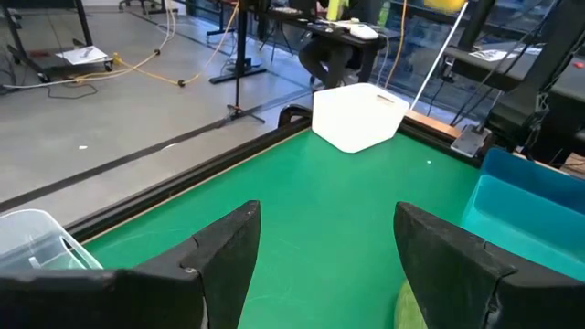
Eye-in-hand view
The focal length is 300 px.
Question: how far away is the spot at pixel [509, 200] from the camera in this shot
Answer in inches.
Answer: 20.8 inches

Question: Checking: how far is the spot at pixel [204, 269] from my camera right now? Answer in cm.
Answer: 6.5 centimetres

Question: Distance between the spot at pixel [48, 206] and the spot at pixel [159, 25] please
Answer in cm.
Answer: 411.1 centimetres

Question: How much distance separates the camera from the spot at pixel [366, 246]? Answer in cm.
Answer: 44.7 centimetres

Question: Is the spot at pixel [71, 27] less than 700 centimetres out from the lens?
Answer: yep

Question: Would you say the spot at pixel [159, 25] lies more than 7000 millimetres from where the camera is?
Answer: nope

